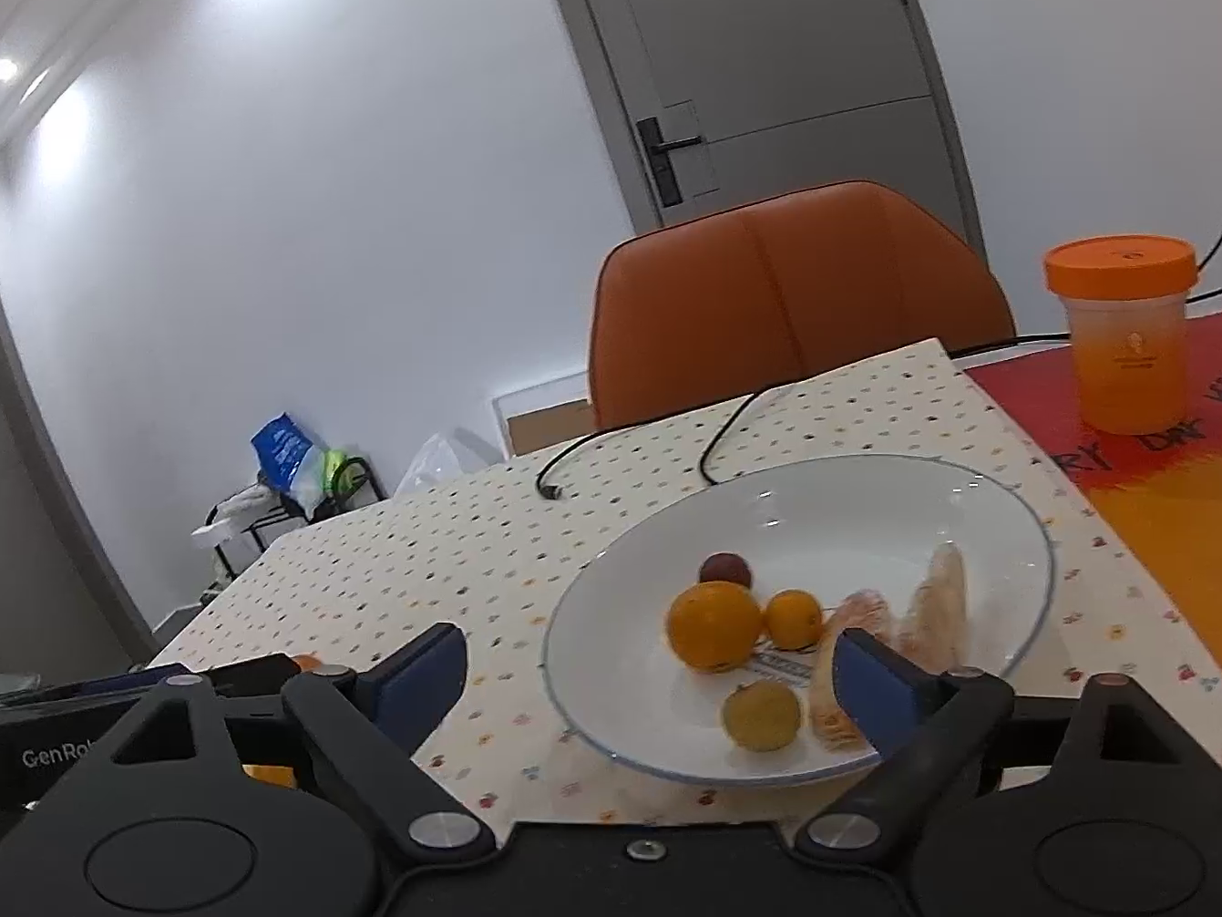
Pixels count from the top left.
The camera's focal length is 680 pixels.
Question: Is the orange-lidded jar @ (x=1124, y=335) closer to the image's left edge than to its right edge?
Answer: no

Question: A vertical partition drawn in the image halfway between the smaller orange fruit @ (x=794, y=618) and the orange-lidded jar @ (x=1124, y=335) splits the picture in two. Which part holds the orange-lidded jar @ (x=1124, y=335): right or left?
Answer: right

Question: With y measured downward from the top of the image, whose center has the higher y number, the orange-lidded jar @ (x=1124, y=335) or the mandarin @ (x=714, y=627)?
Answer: the mandarin

